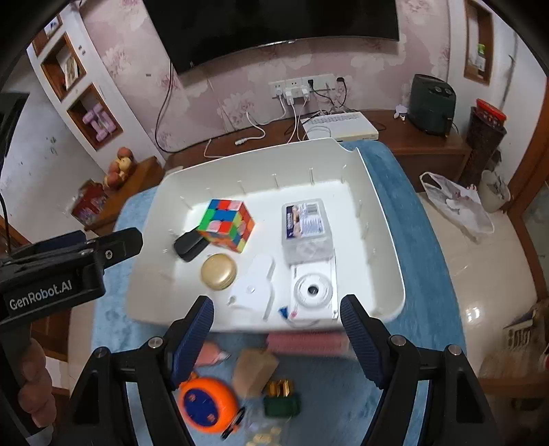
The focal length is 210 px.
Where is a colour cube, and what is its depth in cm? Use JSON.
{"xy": [225, 225], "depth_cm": 27.3}
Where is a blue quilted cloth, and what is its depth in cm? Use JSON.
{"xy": [338, 398], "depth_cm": 18.8}
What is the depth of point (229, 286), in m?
0.288
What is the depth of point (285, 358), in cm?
22.7
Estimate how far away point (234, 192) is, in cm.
36.0
